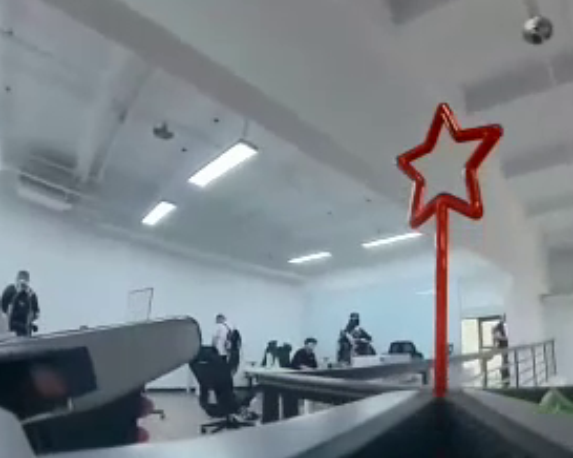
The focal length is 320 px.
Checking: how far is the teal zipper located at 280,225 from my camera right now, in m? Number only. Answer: Can't see any teal zipper.
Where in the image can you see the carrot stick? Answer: Not in this picture.
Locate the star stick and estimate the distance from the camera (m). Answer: 448,164, 2.56 m
